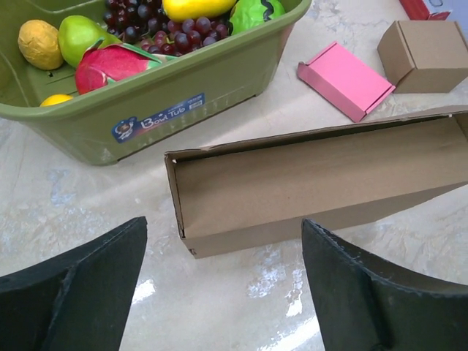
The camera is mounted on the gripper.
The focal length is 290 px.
What is the true length of the pink block, not its size in pixels, in cm?

Maybe 12.6 centimeters.

Between the box near column 423, row 54 and the pink block near column 335, row 73, how far is it, in cm?

Around 13.7 centimeters.

Please tell me the depth of the green pear as seen from the camera. I need it in cm.

Approximately 37.2 centimeters.

